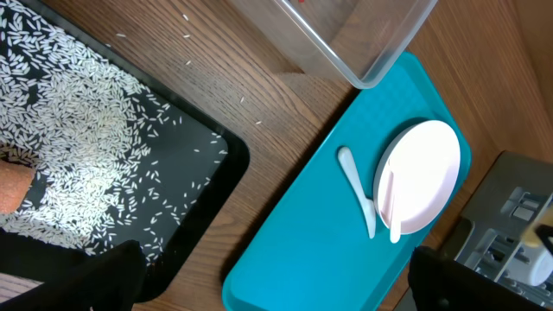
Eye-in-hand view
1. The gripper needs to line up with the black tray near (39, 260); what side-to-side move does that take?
left by 202 mm
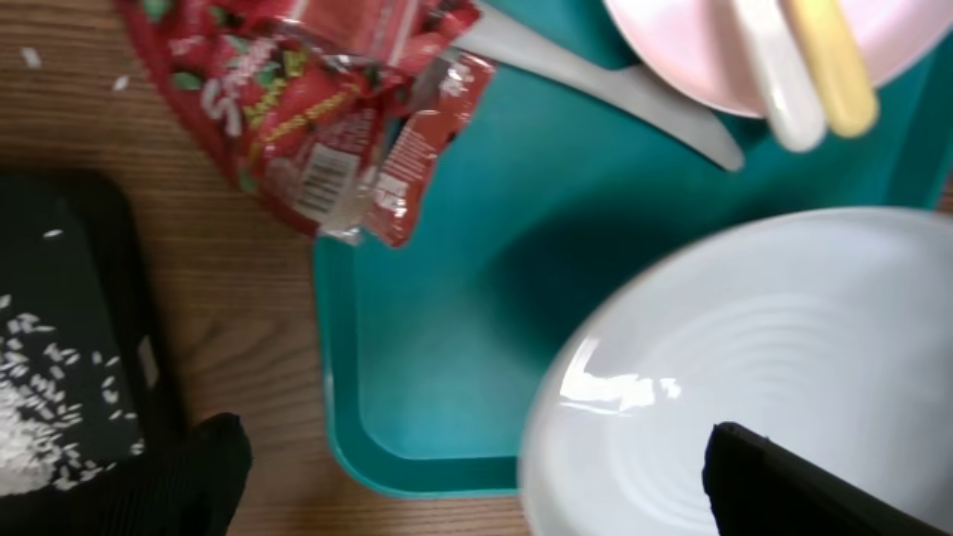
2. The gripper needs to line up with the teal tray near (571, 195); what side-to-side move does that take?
right by 45 mm
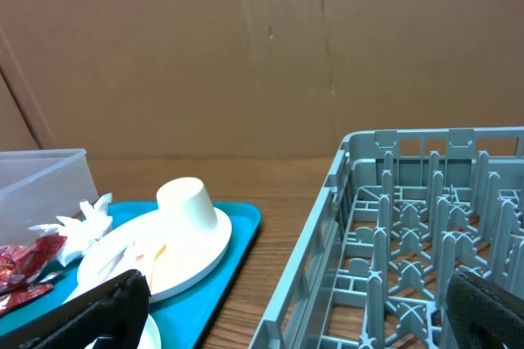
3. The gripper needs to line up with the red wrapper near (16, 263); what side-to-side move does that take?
left by 334 mm
